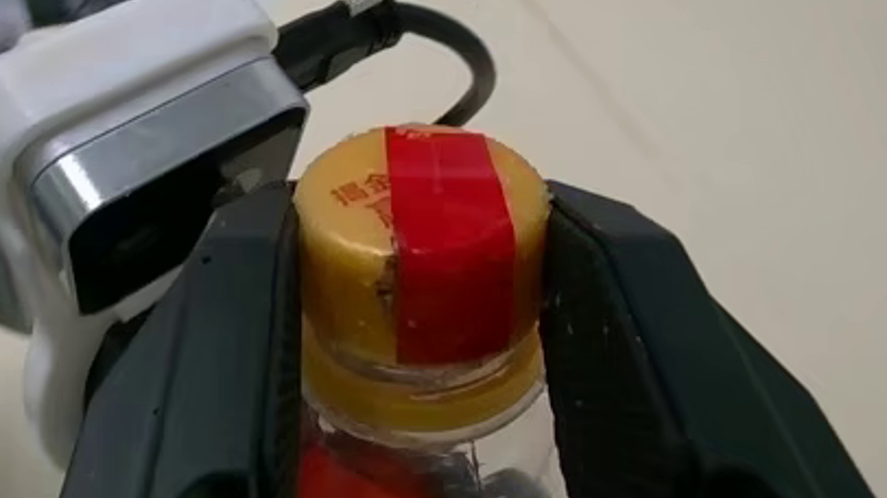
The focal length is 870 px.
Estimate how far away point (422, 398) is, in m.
0.09
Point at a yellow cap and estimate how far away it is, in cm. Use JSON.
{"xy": [420, 252], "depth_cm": 8.3}
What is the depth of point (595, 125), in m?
0.49
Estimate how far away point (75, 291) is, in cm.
13.0
